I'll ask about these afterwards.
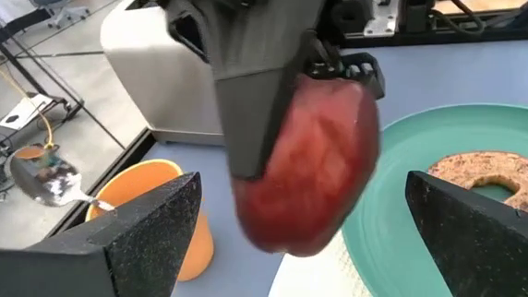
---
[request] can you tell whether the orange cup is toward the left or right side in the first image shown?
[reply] left
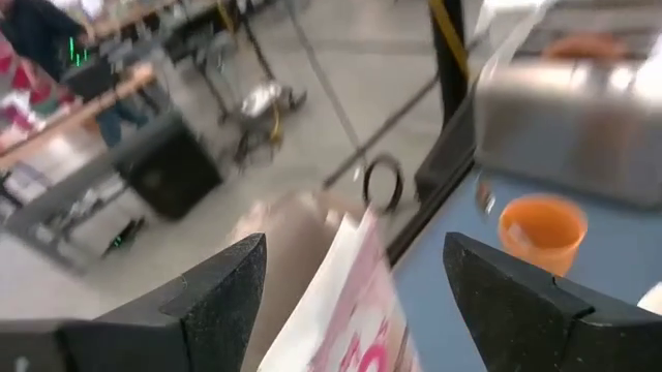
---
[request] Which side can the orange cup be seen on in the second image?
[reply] right
